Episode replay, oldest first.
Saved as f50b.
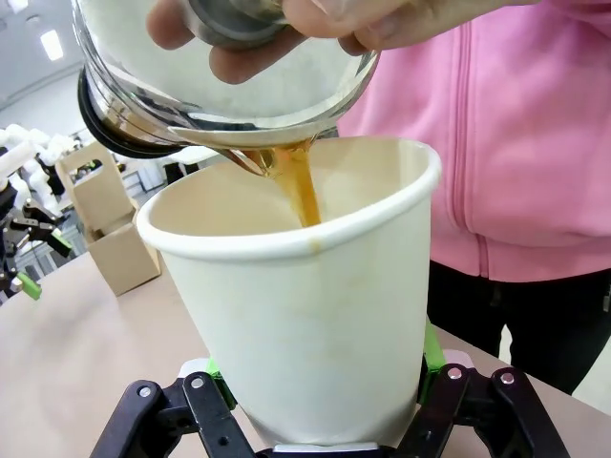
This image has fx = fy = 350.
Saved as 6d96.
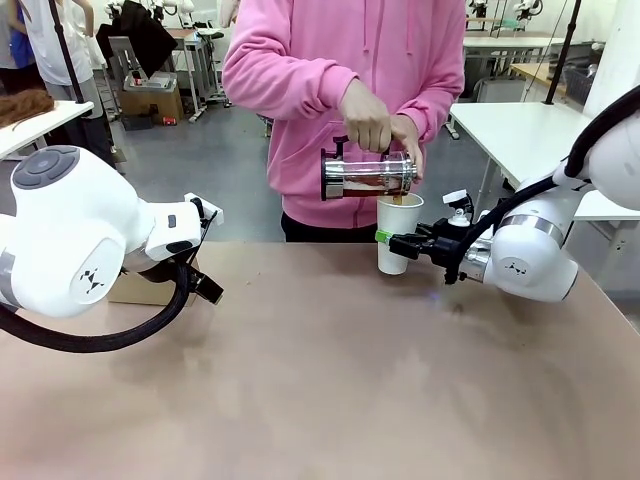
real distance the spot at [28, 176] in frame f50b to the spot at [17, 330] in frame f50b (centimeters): 236.4
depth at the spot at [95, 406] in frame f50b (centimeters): 27.4
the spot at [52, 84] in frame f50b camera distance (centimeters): 430.4
